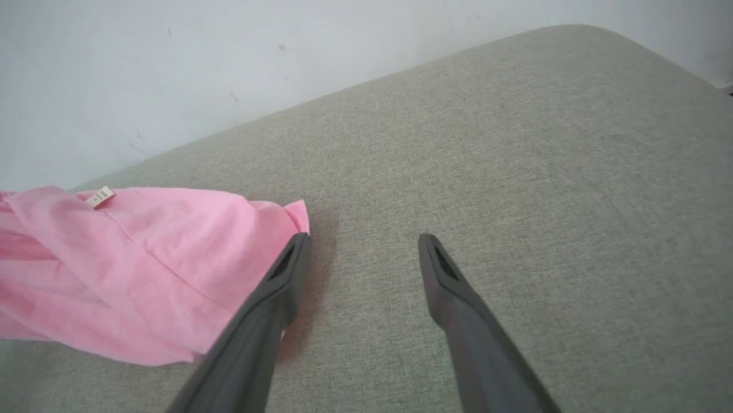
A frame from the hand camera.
Q1. Give the depth of the garment seen at x=144, y=252 relative to the camera. Answer in a sentence.
A1. It's 171 mm away.

Q2. Identify whichever of point x=315, y=28 and point x=473, y=131 lies farther from the camera. Tell me briefly.
A2. Probably point x=315, y=28.

Q3. What's the camera's distance to point x=102, y=244? Answer in a sentence.
A3. I'd estimate 177 mm.

Q4. Pick the farther one: point x=287, y=127 or point x=673, y=266. Answer in a sentence.
A4. It's point x=287, y=127.

Q5. Point x=539, y=280: more than 300 mm from the lens or not? Yes or no?
A5. no

Q6. Estimate how far from the lens point x=213, y=257 is. Tell me briefly.
A6. Depth: 171 mm.

